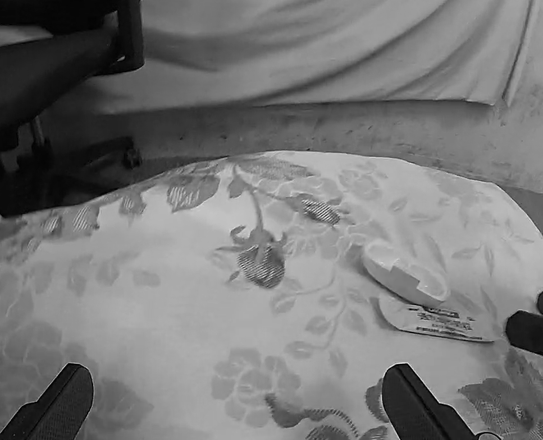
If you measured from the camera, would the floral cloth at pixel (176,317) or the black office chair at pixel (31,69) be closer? The floral cloth is in front.
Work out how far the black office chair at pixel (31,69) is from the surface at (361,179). Approximately 44.5 cm.
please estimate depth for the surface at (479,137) Roughly 120.3 cm.
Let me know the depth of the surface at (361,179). 25.6 cm.
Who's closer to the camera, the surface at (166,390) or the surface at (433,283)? The surface at (166,390).
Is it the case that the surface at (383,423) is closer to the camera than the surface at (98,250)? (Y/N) Y.
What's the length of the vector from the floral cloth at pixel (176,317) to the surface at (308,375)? Approximately 5.9 cm.
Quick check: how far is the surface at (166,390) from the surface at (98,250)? Around 8.7 cm.
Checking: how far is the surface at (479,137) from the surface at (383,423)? Roughly 142.7 cm in a straight line.
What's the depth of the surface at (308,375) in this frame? Roughly 12.5 cm.
